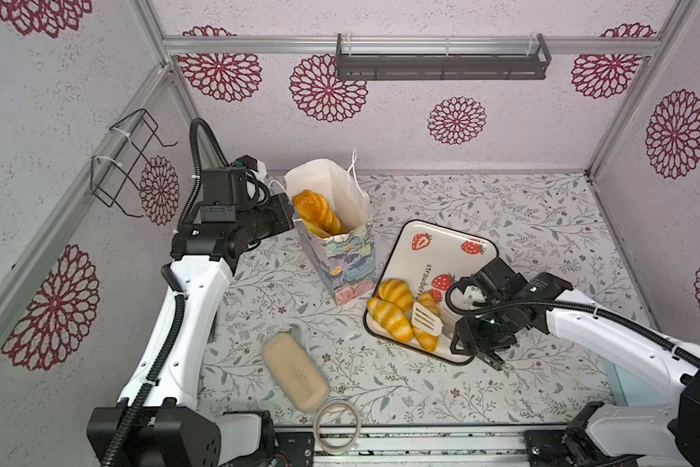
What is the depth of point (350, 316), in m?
0.941
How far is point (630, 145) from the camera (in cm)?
112.1
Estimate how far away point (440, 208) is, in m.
1.158
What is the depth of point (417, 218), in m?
1.123
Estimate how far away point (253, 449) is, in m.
0.633
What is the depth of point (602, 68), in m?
1.021
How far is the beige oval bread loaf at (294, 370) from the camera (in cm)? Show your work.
Edge pixels: (268, 336), (320, 405)
Physical size ≈ 18.5 cm
Size in pixels = √((320 − 268)² + (405 − 336)²) = 86 px
Focal length ≈ 400 px
Distance from the camera = focal length × physical size / size in pixels = 400 × 18.5 / 86 = 86.0 cm
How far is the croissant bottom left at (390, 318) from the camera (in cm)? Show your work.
Edge pixels: (370, 297), (411, 338)
Physical size ≈ 13.0 cm
Size in pixels = √((411 − 370)² + (338 − 297)²) = 58 px
Distance from the camera = focal length × physical size / size in pixels = 400 × 13.0 / 58 = 89.7 cm
